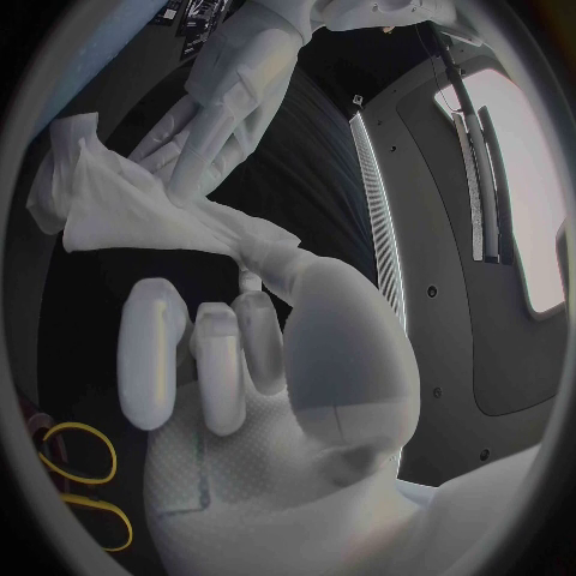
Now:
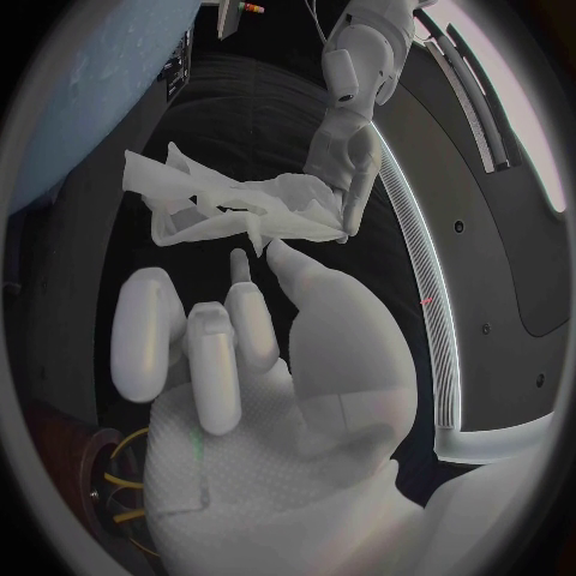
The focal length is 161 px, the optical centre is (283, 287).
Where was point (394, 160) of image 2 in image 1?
[388, 208]
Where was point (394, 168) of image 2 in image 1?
[386, 215]
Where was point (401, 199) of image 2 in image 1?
[385, 247]
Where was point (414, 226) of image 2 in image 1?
[391, 276]
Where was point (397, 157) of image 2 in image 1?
[392, 207]
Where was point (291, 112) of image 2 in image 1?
[304, 122]
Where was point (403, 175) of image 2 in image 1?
[393, 226]
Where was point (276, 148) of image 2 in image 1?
[279, 151]
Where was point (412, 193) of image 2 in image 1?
[397, 245]
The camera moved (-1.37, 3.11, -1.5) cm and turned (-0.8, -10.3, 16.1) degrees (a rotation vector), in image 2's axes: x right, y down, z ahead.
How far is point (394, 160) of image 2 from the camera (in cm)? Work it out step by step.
Same point in image 1: (388, 208)
Lens distortion: too large to triangulate
Depth ≈ 112.1 cm
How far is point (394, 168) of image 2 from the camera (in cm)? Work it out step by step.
Same point in image 1: (386, 215)
Lens distortion: too large to triangulate
Depth ≈ 114.0 cm
